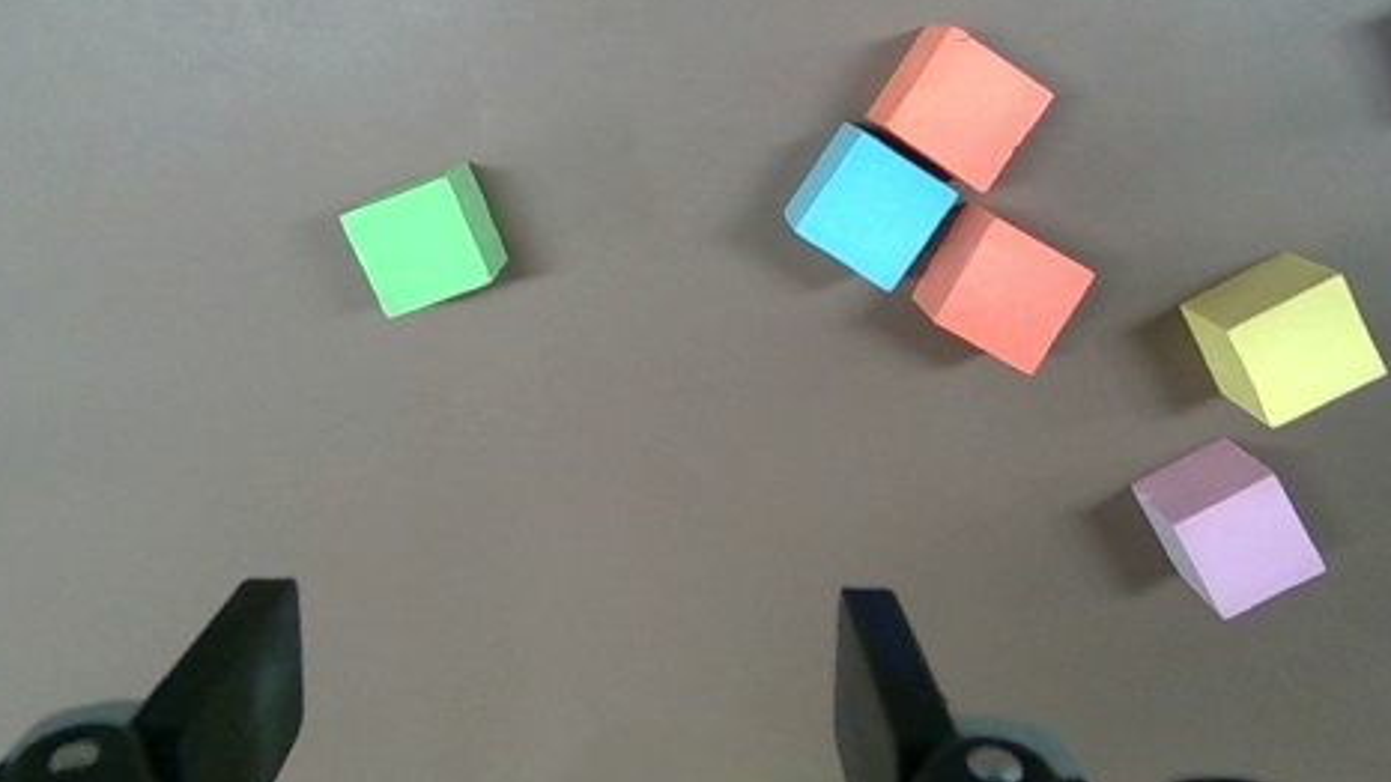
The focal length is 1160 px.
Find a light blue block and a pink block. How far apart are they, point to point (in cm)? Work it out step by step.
Light blue block: at (864, 204), depth ~ 58.5 cm
Pink block: at (1222, 517), depth ~ 60.5 cm
Offset in the image plane ~ 25.4 cm
Depth offset = 60.5 - 58.5 = 2.0 cm
Distance = sqrt(offset in the image plane**2 + depth offset**2) = sqrt(25.4**2 + 2.0**2) = 25.5 cm
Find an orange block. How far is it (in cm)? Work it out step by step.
Position in the image: (959, 99)
Opposite edges: (902, 65), (1019, 143)
Apparent span = sqrt((1019 - 902)**2 + (143 - 65)**2) = 141 px
Actual span ~ 7.0 cm
Depth = focal length * actual span / apparent span = 1160 * 7.0 / 141 = 57.6 cm
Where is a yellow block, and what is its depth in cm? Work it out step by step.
Position in the image: (1282, 335)
Opposite edges: (1251, 270), (1317, 407)
Apparent span = sqrt((1317 - 1251)**2 + (407 - 270)**2) = 152 px
Actual span ~ 7.9 cm
Depth = focal length * actual span / apparent span = 1160 * 7.9 / 152 = 60.3 cm
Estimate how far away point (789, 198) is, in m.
0.65
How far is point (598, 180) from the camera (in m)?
0.65
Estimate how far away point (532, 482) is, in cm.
67.8
